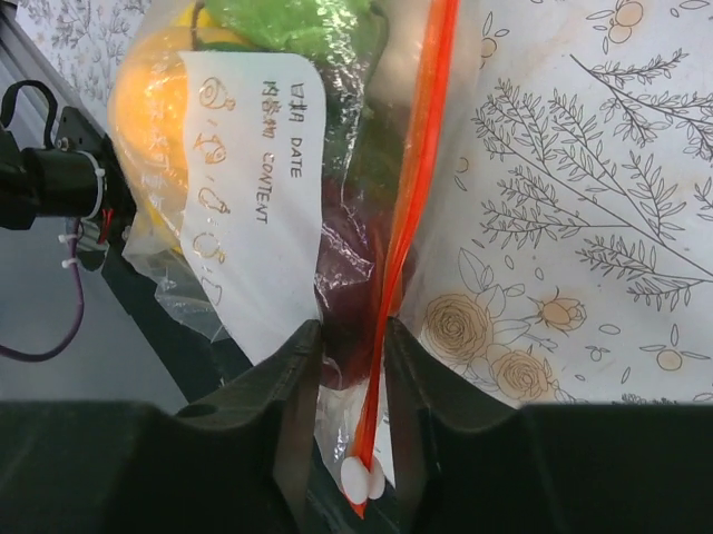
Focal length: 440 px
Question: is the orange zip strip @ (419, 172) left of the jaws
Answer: Nope.

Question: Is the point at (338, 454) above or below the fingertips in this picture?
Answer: Below.

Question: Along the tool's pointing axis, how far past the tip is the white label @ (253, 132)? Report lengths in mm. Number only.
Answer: 36

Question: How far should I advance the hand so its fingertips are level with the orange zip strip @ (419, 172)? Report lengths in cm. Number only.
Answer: 3.3

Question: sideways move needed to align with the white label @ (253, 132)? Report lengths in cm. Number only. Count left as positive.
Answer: 3.0

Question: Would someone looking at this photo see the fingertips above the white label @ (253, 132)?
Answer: Nope.

